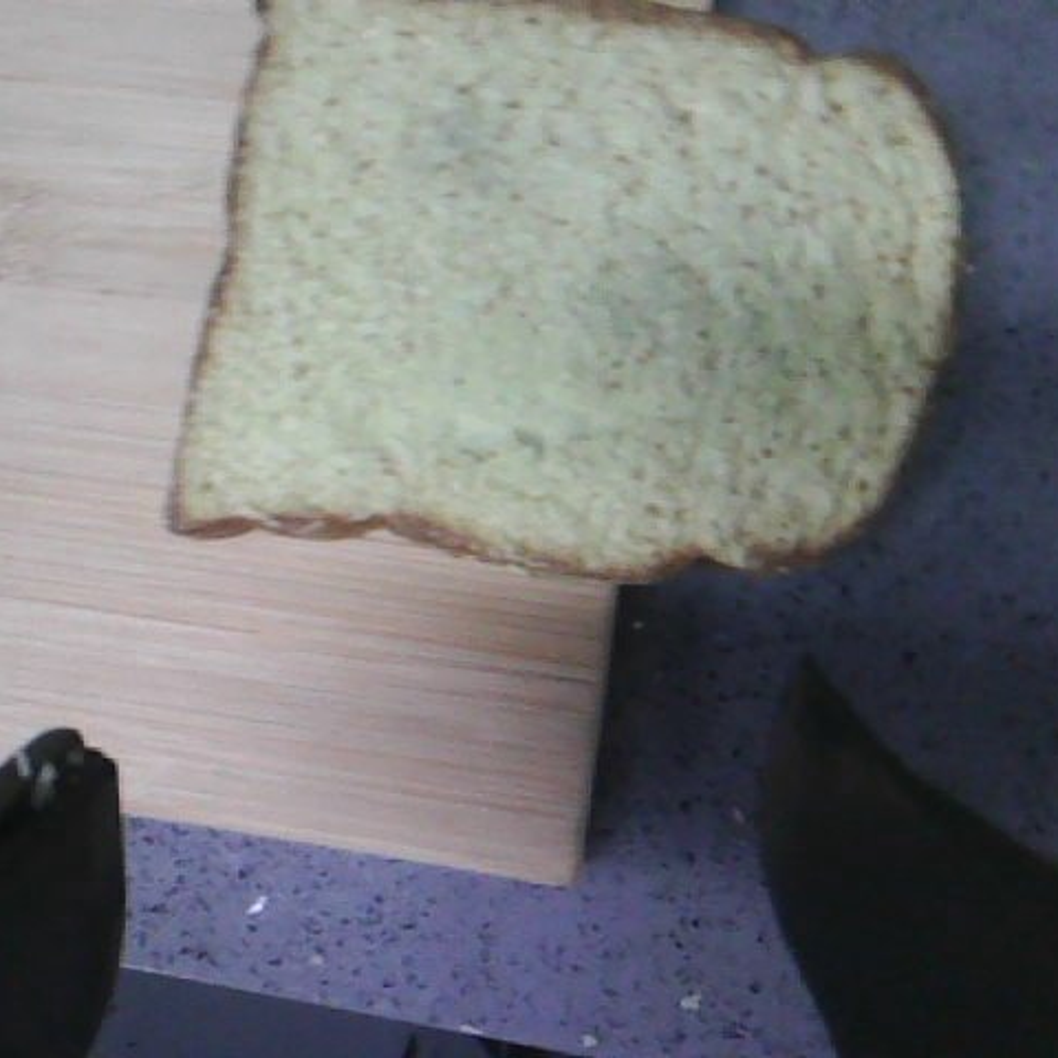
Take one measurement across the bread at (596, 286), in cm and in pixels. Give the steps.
Physical span ≈ 13.9 cm
Endpoints: (230, 248), (949, 323)
Span in pixels = √((949 - 230)² + (323 - 248)²) = 723 px
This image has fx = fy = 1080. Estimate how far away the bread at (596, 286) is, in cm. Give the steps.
Depth = focal length · physical span / span in pixels = 1080 · 13.9 / 723 = 20.8 cm
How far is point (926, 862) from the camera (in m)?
0.083
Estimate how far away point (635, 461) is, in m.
0.205
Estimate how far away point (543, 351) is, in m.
0.209
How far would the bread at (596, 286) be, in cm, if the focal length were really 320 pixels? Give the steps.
Depth = focal length · physical span / span in pixels = 320 · 13.9 / 723 = 6.2 cm
